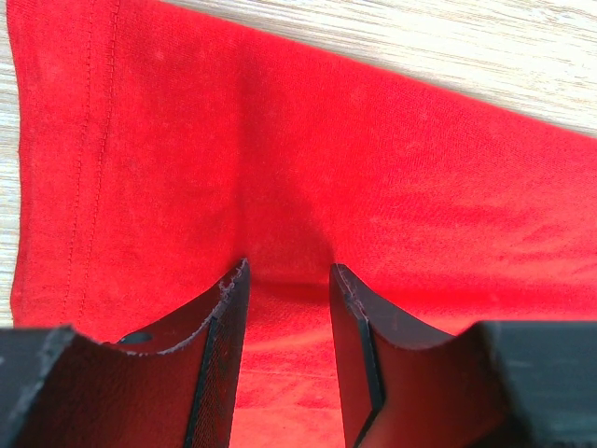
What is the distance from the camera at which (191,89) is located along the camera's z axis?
123 millimetres

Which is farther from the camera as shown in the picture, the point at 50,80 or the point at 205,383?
the point at 50,80

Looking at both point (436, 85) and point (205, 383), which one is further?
point (436, 85)

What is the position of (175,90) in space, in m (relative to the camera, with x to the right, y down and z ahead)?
(-0.042, -0.046, 0.122)

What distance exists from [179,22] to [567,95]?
147 millimetres

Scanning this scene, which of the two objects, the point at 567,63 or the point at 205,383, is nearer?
the point at 205,383

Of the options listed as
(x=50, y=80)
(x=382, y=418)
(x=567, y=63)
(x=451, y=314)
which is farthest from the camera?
(x=451, y=314)

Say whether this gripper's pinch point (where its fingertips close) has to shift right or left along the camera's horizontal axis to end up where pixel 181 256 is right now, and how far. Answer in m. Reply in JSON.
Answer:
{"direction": "left", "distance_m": 0.044}

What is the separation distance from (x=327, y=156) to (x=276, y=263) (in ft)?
0.161

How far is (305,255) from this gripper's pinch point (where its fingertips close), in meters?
0.010

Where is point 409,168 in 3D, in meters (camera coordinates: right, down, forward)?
(0.043, -0.023, 0.143)

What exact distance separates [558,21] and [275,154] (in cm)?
11.3

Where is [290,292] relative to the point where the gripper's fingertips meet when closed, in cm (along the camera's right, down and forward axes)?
(0.0, 1.1, 1.0)

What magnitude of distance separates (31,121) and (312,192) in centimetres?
9.8

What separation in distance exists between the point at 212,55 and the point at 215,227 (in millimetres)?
61

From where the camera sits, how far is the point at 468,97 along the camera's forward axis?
137 mm

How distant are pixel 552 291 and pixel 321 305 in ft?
0.393

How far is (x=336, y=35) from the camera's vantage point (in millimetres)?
123

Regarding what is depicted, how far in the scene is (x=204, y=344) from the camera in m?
0.075

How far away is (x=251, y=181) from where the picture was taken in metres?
0.139

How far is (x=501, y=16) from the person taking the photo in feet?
0.419

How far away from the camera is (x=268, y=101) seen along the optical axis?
0.420 ft

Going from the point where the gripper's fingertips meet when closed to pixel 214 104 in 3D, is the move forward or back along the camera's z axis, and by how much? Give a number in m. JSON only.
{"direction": "back", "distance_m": 0.023}

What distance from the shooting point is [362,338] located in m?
0.080

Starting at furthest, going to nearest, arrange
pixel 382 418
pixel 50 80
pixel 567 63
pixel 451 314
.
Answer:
pixel 451 314
pixel 567 63
pixel 50 80
pixel 382 418

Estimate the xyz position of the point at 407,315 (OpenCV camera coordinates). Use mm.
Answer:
(27, 22, 92)

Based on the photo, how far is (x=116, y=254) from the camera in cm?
14.1
